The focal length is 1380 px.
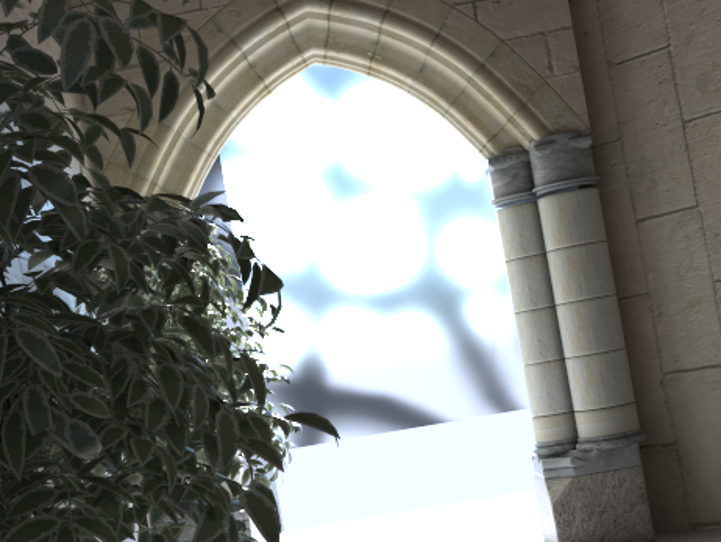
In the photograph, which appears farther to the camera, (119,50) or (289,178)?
(289,178)

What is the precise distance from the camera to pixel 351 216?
7.83 metres

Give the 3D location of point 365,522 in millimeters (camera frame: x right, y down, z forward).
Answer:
(35, 1568, 8552)

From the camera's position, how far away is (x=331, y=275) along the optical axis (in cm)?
781

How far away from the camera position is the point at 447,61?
6.07 metres

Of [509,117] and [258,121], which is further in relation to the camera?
[258,121]

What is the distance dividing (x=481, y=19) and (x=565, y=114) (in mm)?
542

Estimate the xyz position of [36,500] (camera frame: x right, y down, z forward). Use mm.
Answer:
(-342, 242, 1435)

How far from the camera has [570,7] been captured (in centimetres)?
627

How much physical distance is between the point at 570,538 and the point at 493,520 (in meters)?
1.73

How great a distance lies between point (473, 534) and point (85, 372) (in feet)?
19.0

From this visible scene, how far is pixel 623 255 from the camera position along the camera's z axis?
6.15 metres

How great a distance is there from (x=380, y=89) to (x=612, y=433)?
9.27 feet

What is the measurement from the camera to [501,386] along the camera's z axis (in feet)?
25.4

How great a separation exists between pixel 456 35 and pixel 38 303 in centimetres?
467

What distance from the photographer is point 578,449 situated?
593 centimetres

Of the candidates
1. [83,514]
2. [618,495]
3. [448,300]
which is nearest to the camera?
[83,514]

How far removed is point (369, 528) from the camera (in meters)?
8.16

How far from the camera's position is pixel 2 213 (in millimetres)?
1385

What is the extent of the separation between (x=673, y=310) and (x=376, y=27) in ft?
5.78

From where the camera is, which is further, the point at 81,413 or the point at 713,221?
the point at 713,221

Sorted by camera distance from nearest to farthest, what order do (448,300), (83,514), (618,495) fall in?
(83,514)
(618,495)
(448,300)

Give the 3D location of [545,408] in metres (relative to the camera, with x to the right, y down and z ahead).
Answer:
(0.80, 0.60, 6.04)
